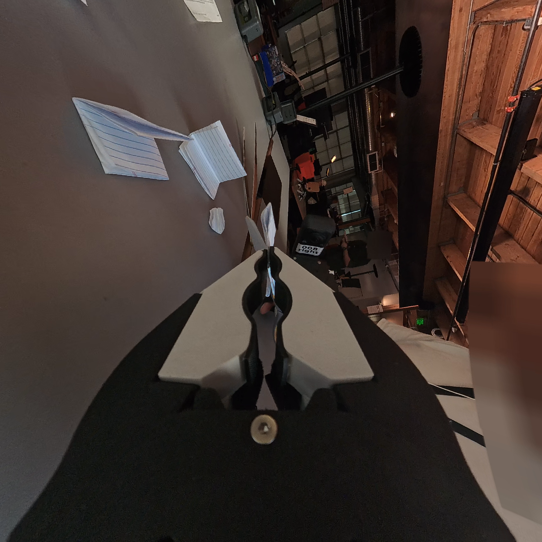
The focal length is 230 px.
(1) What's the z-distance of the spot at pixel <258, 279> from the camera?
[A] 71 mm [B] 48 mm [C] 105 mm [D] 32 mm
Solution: [C]
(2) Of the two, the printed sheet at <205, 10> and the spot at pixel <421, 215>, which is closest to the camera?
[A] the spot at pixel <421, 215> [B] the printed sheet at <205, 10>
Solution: [B]
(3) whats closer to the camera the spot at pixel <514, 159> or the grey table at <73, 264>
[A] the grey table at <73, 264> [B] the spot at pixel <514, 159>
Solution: [A]
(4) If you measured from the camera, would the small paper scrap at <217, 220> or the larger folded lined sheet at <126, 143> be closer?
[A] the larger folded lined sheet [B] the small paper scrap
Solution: [A]
